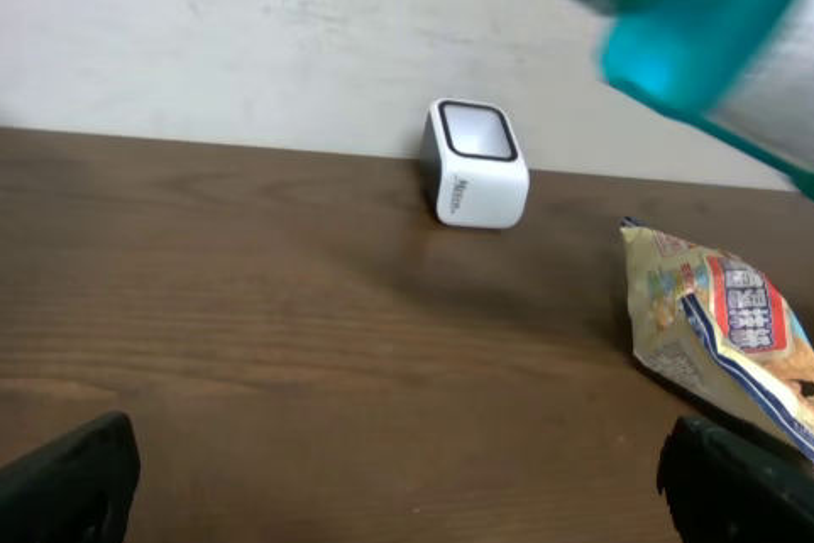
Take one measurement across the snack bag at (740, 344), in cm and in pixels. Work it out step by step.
True size: about 8.6 cm
Endpoints: (707, 400), (774, 288)
Size in the image = sqrt((774 - 707)^2 + (400 - 288)^2) = 131 px
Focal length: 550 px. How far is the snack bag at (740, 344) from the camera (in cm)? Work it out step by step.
Distance = focal length * true size / size in the image = 550 * 8.6 / 131 = 36.1 cm
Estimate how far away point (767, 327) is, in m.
0.35
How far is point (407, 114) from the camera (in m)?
0.62
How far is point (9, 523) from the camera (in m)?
0.07
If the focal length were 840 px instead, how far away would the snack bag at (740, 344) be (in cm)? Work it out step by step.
Distance = focal length * true size / size in the image = 840 * 8.6 / 131 = 55.1 cm
